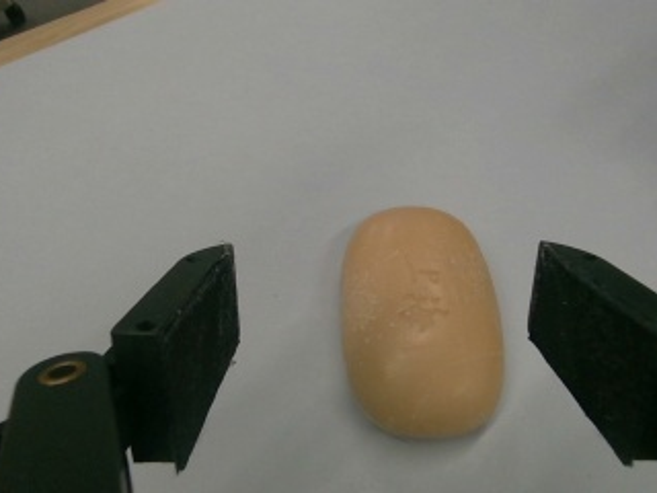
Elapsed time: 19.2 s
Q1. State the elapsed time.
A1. 19.2 s

Q2. i need the depth for the white table cover at x=538, y=114
I need it in centimeters.
A2. 24.2

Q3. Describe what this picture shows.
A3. A rounded, orange-tan bar that looks like soap lies on a white surface between the two black jaws of a gripper.

Q4. Estimate how far from the lens pixel x=616, y=255 is. I need it in centimeters.
A4. 19.0

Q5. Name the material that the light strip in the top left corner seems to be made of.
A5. Wood

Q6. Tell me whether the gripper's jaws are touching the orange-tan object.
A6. No, they aren't.

